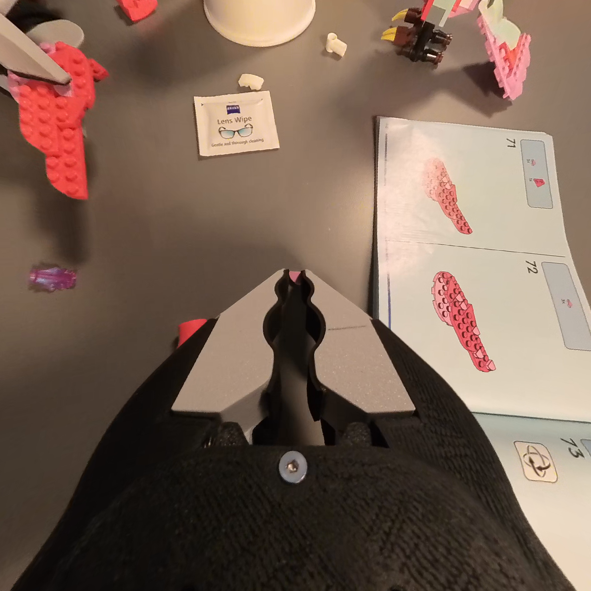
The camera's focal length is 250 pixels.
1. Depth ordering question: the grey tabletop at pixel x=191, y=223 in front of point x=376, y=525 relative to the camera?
no
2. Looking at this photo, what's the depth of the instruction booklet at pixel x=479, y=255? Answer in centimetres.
around 15.7 cm
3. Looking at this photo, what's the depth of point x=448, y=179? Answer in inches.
around 6.7 in
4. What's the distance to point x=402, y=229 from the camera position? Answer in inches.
around 6.3 in
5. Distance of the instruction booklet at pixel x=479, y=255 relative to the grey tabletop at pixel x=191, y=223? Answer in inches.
around 7.3 in
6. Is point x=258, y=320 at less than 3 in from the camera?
no
